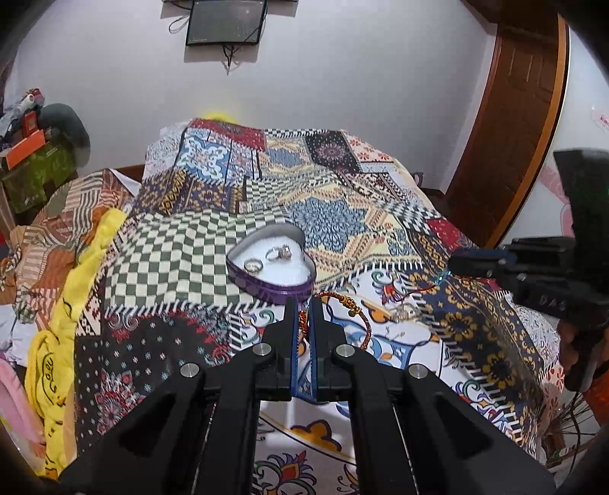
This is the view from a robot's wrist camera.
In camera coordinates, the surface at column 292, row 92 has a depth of 119.3cm.
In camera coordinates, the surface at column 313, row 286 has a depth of 27.7cm.
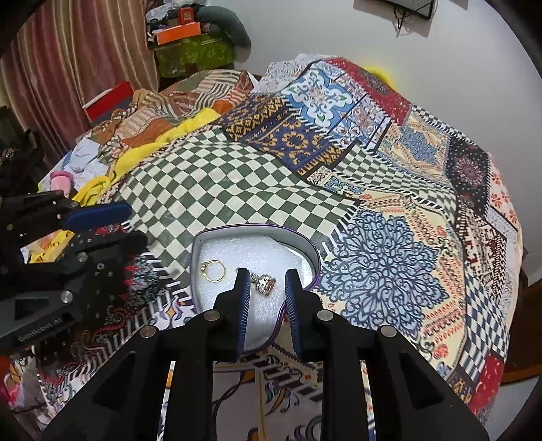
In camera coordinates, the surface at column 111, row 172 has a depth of 47.3cm.
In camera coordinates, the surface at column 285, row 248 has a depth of 16.4cm.
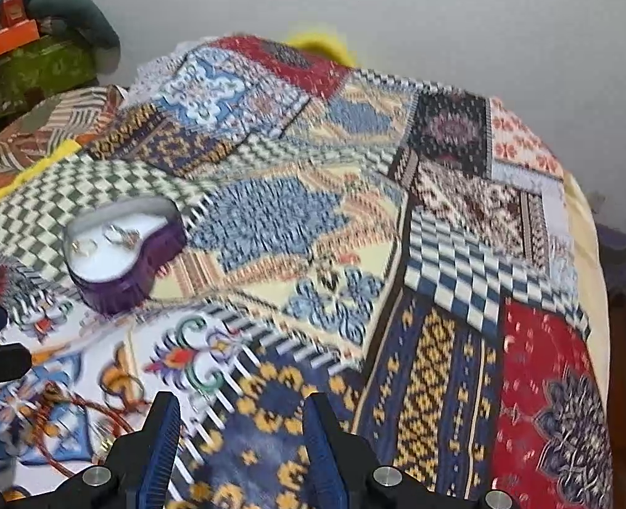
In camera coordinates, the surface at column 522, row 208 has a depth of 49.8cm.
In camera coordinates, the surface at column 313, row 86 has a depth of 65.5cm.
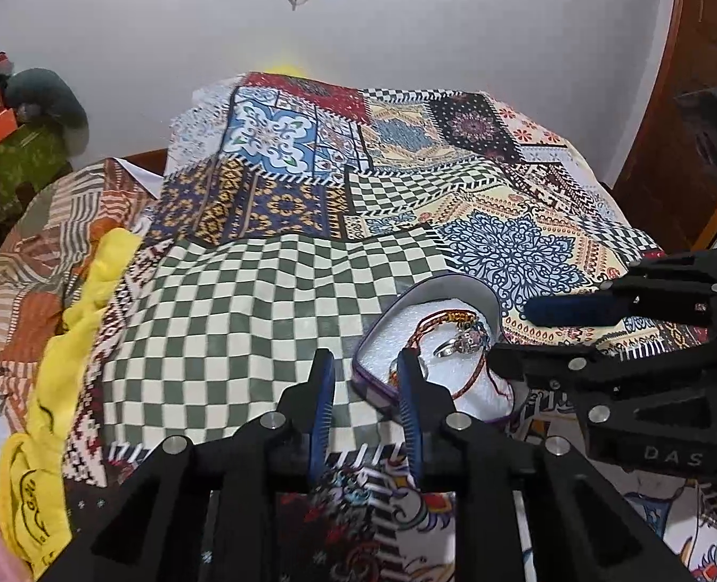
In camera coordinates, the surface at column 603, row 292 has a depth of 13.9cm.
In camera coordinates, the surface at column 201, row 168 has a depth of 35.7cm.
